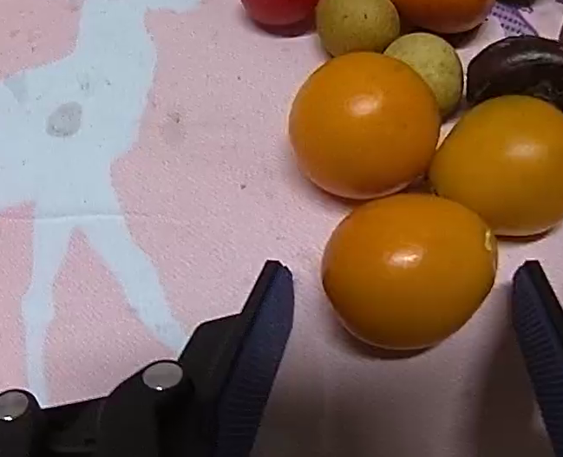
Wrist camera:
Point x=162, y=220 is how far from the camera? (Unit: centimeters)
14.3 cm
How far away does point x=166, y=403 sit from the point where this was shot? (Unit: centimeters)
7.9 cm
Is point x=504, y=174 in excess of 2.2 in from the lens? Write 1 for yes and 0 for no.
1
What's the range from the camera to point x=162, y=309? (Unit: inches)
5.2 in
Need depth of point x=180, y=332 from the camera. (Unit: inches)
5.1 in
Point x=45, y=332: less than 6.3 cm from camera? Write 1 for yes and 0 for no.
0
